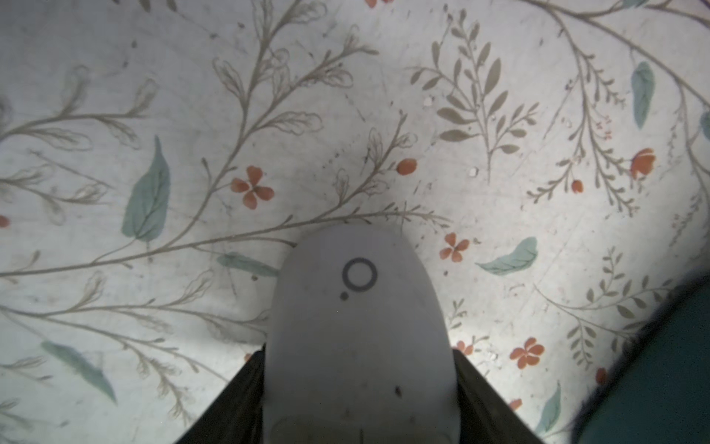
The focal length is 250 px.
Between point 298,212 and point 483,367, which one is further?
point 483,367

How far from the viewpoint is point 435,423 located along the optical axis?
67mm

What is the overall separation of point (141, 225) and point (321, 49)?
0.086 m

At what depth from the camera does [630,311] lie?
0.123m

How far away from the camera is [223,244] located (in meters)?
0.094

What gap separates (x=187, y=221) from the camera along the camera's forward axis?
0.091 m

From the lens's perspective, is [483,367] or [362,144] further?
[483,367]

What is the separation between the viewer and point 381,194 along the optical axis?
9.6 centimetres

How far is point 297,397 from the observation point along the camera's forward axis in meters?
0.067

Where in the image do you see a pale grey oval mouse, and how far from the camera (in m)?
(358,299), 0.073 m

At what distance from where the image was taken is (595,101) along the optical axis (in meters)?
0.098

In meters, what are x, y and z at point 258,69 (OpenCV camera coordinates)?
(-0.032, -0.047, 0.083)

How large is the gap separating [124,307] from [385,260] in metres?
0.101

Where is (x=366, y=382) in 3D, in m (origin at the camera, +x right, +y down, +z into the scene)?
(0.003, 0.040, 0.066)

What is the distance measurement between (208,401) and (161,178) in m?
0.090

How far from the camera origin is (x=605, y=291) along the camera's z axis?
119 mm

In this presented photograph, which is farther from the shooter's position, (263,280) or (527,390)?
(527,390)
